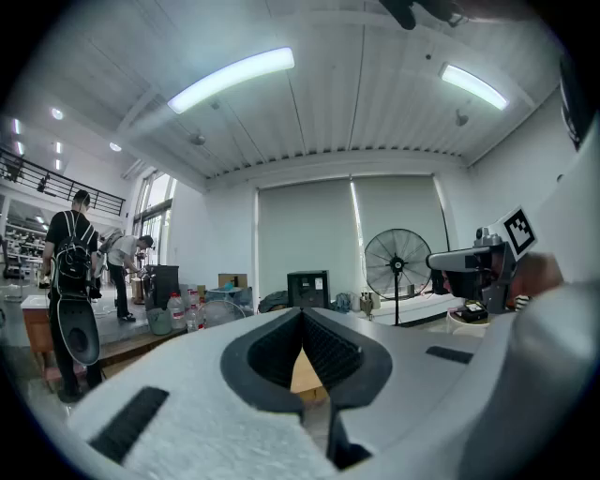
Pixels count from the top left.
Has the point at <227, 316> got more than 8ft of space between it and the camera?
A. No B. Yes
A.
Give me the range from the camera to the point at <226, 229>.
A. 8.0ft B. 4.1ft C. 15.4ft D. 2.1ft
A.
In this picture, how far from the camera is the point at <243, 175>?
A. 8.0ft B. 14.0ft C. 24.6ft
A.
